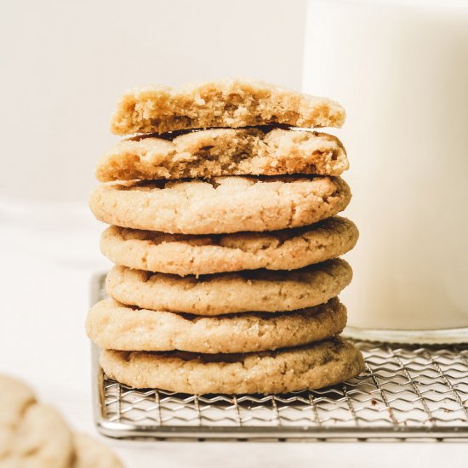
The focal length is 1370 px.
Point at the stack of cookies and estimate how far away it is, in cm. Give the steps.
Location: (225, 242)
Endpoints: (219, 82), (230, 393)
Size in the image = √((230 − 219)² + (393 − 82)²) = 311 px
Actual size ≈ 9.0 cm
Depth = focal length × actual size / size in the image = 1370 × 9.0 / 311 = 39.6 cm
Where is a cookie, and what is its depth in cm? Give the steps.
Location: (238, 368)
Endpoints: (105, 371), (363, 366)
Size in the image = √((363 − 105)² + (371 − 366)²) = 258 px
Actual size ≈ 7.4 cm
Depth = focal length × actual size / size in the image = 1370 × 7.4 / 258 = 39.3 cm
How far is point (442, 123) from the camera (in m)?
0.45
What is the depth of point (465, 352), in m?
0.45
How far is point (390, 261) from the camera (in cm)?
45.9
